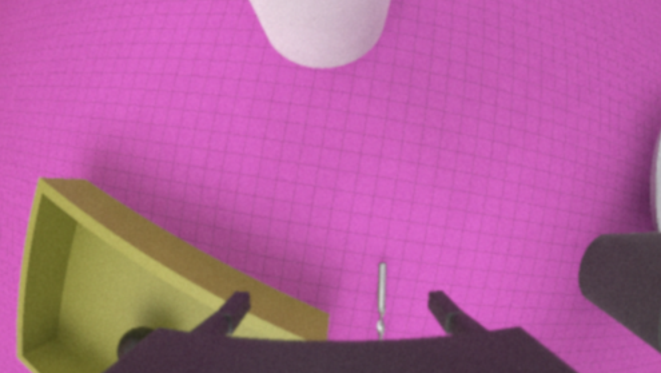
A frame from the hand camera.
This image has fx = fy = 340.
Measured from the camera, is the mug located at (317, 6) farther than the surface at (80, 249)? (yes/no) no
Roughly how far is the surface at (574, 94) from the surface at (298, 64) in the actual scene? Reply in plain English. In the real scene, the surface at (574, 94) and the surface at (298, 64) are separated by 0.219m, point to point.
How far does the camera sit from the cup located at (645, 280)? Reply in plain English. The cup located at (645, 280) sits 0.132m from the camera.
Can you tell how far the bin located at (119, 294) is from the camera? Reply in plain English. From the viewpoint of this photo, the bin located at (119, 294) is 0.221m away.
